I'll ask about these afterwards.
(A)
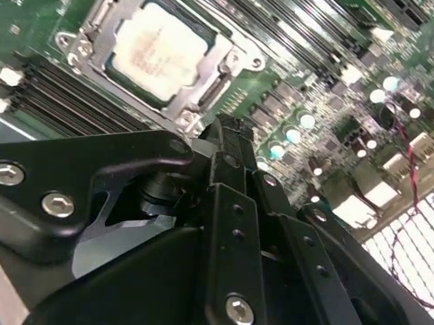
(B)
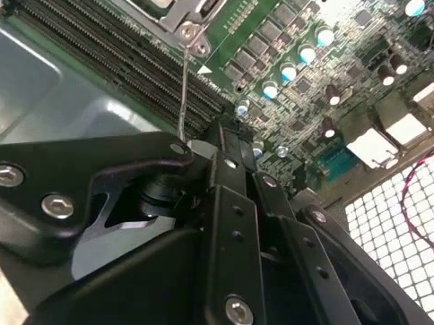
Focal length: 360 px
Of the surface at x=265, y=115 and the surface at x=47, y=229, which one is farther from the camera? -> The surface at x=265, y=115
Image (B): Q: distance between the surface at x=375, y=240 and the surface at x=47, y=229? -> 6.3 inches
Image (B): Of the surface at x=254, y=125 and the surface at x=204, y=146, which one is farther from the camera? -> The surface at x=254, y=125
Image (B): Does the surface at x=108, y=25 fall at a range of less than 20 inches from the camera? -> Yes
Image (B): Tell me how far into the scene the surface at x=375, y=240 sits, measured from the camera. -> 7.0 inches
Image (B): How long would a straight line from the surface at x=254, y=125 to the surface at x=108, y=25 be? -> 4.2 inches
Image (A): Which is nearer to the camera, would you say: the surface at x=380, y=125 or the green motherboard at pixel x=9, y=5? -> The green motherboard at pixel x=9, y=5
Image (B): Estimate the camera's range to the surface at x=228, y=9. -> 7.3 inches
